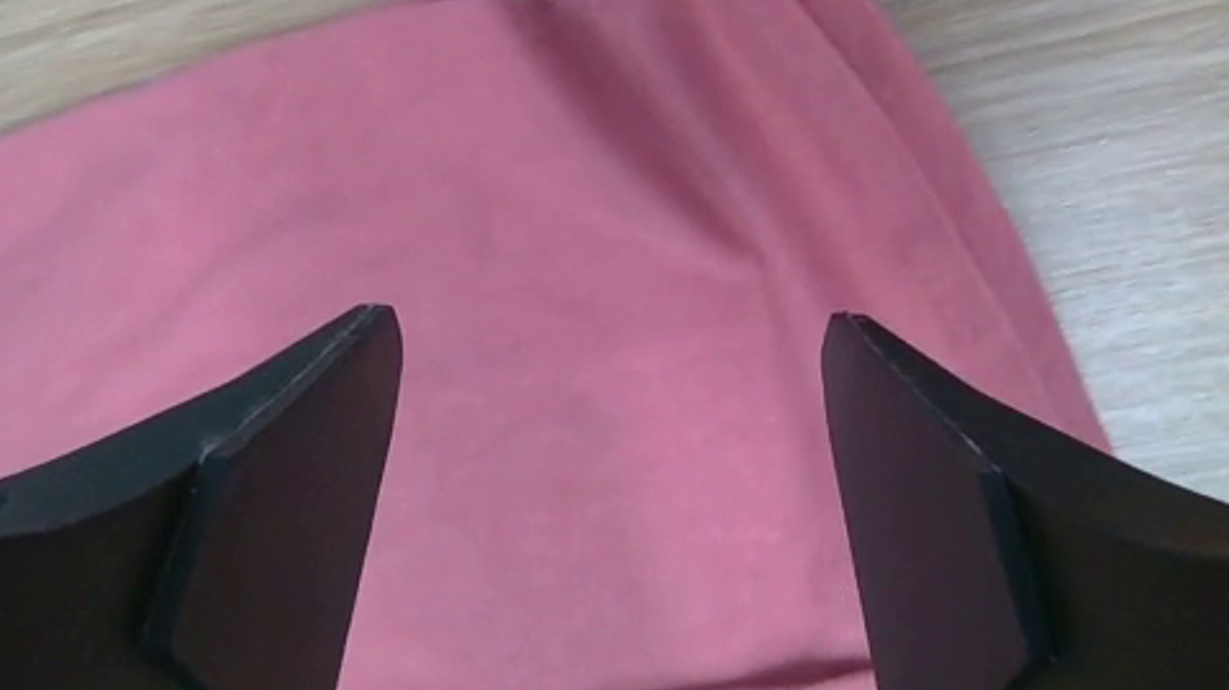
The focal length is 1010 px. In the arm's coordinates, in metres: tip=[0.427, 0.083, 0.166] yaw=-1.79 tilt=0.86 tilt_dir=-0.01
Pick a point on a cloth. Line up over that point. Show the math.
Cloth: pixel (614, 185)
Going straight down, the gripper lands at: (726, 260)
Offset right in the picture ≈ -0.032 m
Offset up in the picture ≈ 0.021 m
Picture right, in the arm's axes = (cos(yaw), sin(yaw)) = (cos(-1.79), sin(-1.79)) = (-0.217, -0.976)
Picture up, in the arm's axes = (-sin(yaw), cos(yaw)) = (0.976, -0.217)
Move = offset right × picture right + offset up × picture up = -0.032 × (-0.217, -0.976) + 0.021 × (0.976, -0.217) = (0.027, 0.027) m
Target = tip + move = (0.427, 0.083) + (0.027, 0.027) = (0.454, 0.110) m
Length of the move = √(0.027² + 0.027²) = 0.038 m
Lined up already (within 0.02 m)? 0.038 ≥ 0.02, so no
